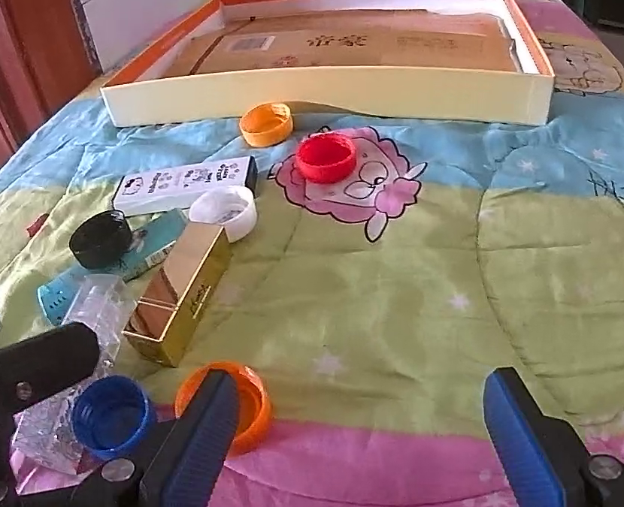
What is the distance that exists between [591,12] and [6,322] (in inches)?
95.67

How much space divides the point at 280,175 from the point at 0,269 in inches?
6.78

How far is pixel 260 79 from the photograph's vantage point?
0.26 m

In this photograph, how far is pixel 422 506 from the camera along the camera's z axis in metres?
0.12

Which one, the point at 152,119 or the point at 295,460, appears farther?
the point at 152,119

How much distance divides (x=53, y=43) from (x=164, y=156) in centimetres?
23.8

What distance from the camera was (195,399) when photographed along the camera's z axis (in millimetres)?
103

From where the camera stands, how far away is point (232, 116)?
0.939 ft

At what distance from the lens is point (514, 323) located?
6.09 inches

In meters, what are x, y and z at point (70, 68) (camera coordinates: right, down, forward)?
(-0.247, -0.182, 0.391)

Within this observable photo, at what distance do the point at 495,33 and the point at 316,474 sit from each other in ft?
1.20

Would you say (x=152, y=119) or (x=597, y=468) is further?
(x=152, y=119)

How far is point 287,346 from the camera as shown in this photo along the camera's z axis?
6.45 inches

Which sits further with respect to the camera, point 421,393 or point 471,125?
point 471,125

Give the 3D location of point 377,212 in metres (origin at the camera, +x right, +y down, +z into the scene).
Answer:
(0.029, -0.019, 0.207)

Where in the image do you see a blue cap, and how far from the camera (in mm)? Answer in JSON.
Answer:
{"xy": [111, 415], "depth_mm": 147}

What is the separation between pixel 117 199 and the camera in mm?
232

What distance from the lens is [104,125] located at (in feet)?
1.03
